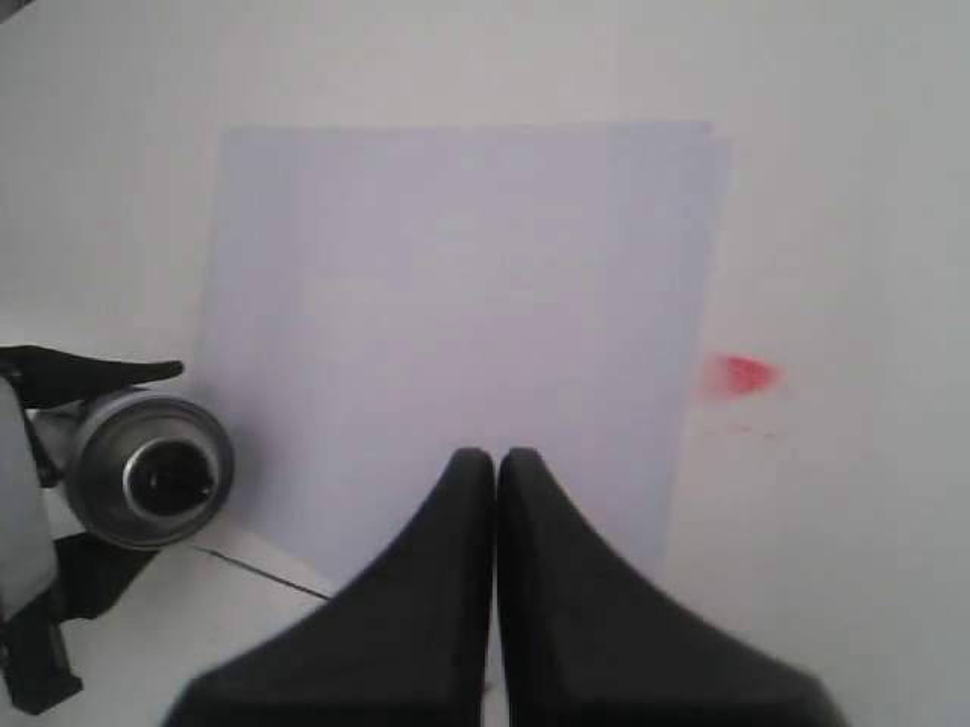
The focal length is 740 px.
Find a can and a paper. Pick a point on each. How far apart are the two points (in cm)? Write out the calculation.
Can: pixel (90, 453), depth ≈ 29.2 cm
Paper: pixel (453, 288), depth ≈ 30.7 cm
Gap in the image plane ≈ 15.5 cm
Depth gap = 30.7 - 29.2 = 1.5 cm
Straight-line distance = √(gap in the image plane² + depth gap²) = √(15.5² + 1.5²) = 15.6 cm
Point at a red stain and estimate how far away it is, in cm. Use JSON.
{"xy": [738, 374], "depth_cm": 23.3}
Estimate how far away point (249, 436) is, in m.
0.39
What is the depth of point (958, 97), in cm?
20.1
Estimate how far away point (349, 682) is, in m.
0.06
